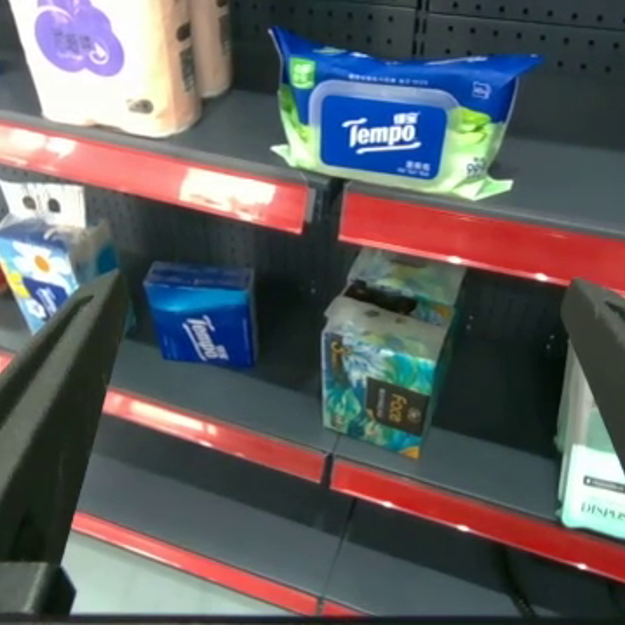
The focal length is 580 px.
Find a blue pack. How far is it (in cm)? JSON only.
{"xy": [199, 295], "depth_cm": 78.0}
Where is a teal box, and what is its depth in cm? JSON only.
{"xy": [56, 256], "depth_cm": 77.8}
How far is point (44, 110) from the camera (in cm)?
55.5
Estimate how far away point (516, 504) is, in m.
0.683
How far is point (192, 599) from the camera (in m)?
1.129
